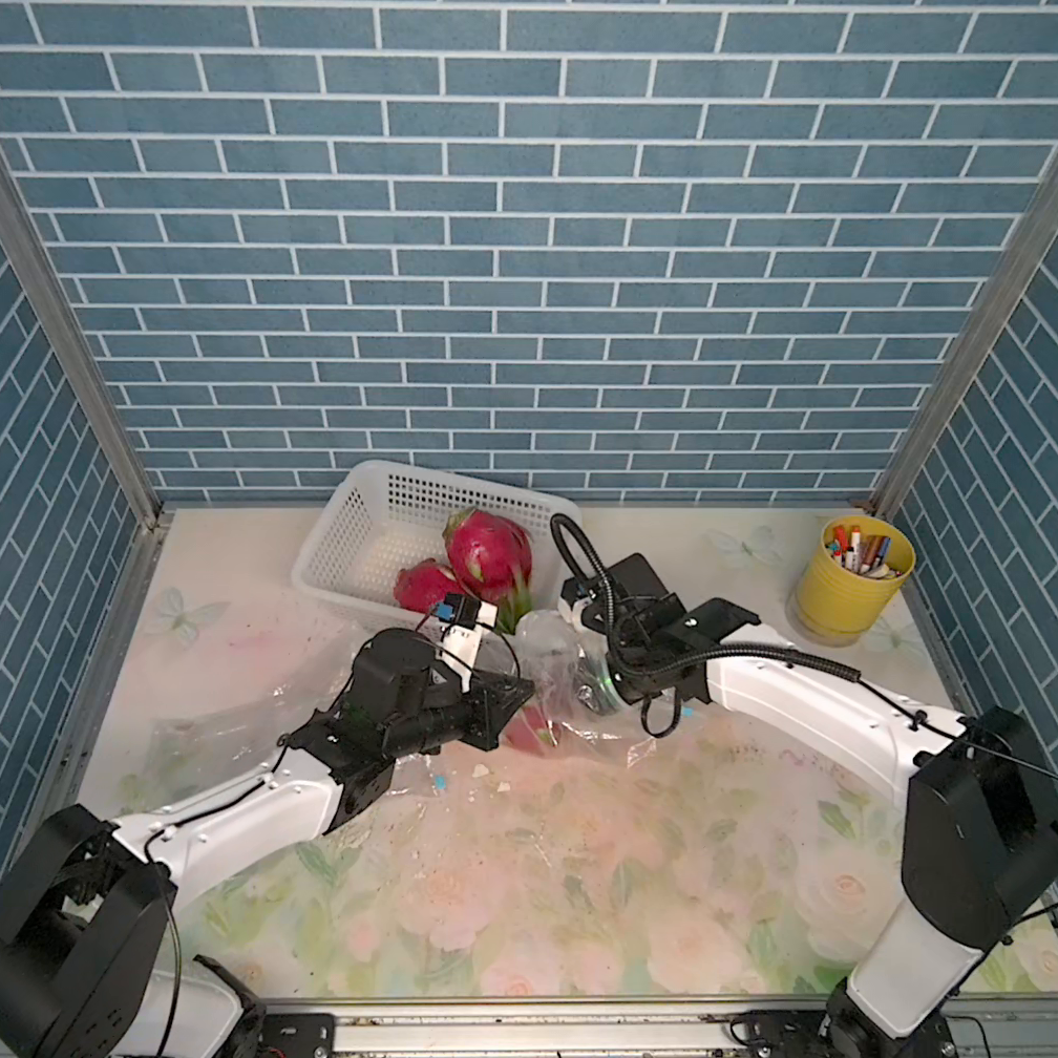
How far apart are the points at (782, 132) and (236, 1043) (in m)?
1.046
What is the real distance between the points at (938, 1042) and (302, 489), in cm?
107.3
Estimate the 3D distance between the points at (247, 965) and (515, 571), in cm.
53.8
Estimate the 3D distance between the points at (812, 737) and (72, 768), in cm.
87.2
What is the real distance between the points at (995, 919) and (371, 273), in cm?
89.4
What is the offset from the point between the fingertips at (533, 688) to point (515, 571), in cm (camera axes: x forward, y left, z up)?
17.3, 1.3, 12.5
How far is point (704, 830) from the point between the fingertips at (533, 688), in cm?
28.3
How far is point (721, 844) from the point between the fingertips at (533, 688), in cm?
30.1
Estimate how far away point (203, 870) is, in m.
0.491
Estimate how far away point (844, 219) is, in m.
0.916
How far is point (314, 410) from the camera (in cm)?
112.9
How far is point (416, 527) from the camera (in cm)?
118.1
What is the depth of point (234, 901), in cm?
85.0
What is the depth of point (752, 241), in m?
0.934
